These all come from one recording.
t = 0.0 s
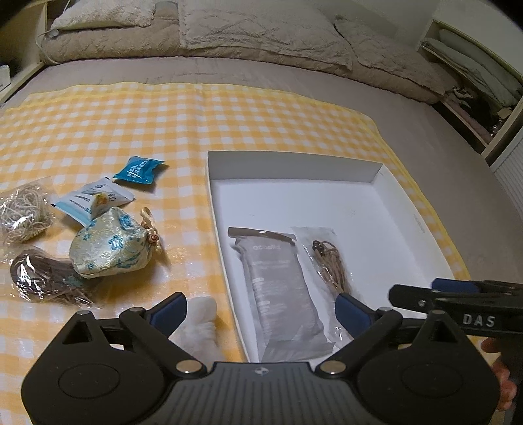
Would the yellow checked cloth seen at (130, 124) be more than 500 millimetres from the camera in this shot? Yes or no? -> No.
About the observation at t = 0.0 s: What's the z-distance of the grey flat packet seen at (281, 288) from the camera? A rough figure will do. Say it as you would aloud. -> Two hundred thirty-six millimetres.
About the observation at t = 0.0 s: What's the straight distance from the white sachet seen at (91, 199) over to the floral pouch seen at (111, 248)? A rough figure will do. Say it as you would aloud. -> Ninety-three millimetres.
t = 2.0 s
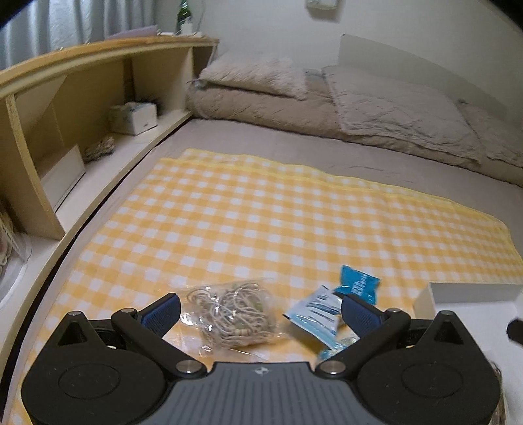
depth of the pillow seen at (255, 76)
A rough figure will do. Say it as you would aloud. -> Six hundred ninety-one millimetres.
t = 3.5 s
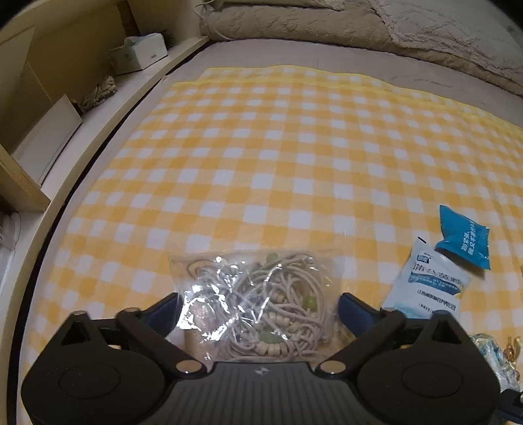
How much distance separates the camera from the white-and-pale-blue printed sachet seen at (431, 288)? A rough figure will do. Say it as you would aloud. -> One hundred thirty-nine millimetres.
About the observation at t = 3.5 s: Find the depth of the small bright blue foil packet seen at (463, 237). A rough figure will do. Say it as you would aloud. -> One hundred sixty-seven millimetres.
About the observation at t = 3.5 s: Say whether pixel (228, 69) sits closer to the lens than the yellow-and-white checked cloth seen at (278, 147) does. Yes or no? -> No.
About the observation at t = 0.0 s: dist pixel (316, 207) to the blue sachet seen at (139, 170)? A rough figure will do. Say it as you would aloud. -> Two hundred fifty-four millimetres.
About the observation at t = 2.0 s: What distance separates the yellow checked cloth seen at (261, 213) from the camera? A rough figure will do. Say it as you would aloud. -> Four hundred thirty-three millimetres.
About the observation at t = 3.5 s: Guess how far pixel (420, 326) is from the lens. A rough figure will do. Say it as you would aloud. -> Seventy-seven millimetres.
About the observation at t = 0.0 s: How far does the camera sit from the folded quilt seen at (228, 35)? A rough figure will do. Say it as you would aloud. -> Six hundred eight millimetres.
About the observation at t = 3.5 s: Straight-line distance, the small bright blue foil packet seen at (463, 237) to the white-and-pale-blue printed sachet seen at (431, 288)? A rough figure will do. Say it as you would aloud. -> Eighty-one millimetres.
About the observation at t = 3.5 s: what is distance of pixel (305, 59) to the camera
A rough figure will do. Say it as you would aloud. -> Four hundred seven millimetres.
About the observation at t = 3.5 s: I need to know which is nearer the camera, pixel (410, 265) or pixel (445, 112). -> Pixel (410, 265).
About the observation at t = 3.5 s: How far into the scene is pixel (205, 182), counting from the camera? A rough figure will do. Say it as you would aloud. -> Two hundred thirty-four millimetres.
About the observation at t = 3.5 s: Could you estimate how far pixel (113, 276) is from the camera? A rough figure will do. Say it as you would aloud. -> One hundred eighty-four millimetres.
